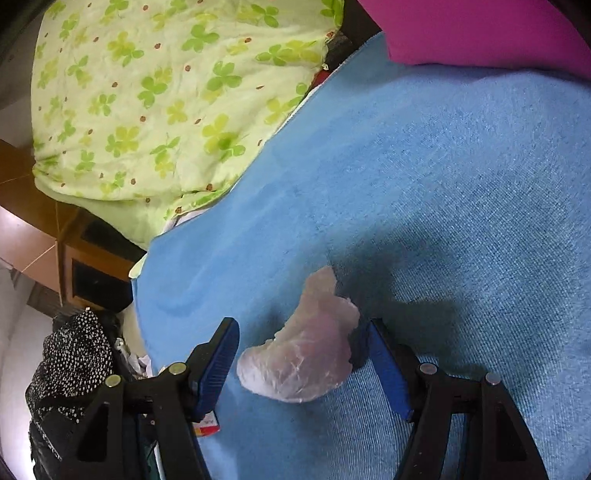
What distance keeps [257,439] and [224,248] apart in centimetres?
23.8

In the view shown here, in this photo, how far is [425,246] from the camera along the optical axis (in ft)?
0.368

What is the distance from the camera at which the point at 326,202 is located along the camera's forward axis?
0.190 m

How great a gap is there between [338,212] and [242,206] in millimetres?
190

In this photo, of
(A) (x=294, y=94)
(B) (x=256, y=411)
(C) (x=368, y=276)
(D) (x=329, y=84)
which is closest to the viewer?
(C) (x=368, y=276)

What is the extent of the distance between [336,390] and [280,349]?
0.051 metres

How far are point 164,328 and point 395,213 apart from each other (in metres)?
0.447

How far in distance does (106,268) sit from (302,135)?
847mm

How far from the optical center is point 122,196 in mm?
569

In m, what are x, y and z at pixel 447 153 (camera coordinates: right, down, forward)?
(0.094, -0.056, 0.120)

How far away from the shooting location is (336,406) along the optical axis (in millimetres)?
109

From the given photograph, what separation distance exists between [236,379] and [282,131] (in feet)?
1.212

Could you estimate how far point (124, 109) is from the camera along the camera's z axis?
0.506 metres

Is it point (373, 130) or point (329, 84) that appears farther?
point (329, 84)

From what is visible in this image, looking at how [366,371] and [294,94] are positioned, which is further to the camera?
[294,94]

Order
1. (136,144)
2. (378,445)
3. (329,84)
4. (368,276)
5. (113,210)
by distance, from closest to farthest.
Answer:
(378,445), (368,276), (329,84), (136,144), (113,210)

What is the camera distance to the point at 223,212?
0.393 metres

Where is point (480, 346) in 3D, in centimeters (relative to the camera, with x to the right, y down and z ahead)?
(7.8, 4.3, 7.0)

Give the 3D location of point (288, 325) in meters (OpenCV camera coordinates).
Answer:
(-0.003, 0.040, 0.106)

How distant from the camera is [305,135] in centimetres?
28.9

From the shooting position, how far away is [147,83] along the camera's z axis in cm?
48.2

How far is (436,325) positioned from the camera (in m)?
0.091

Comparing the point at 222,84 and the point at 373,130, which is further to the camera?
the point at 222,84
